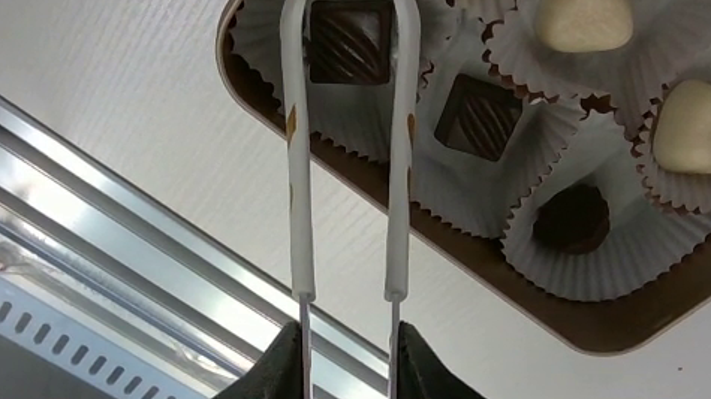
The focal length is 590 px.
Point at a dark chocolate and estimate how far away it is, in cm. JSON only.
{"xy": [484, 111], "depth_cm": 21.3}
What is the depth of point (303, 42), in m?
0.18
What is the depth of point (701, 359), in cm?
28.9
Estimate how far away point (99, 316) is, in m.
0.31
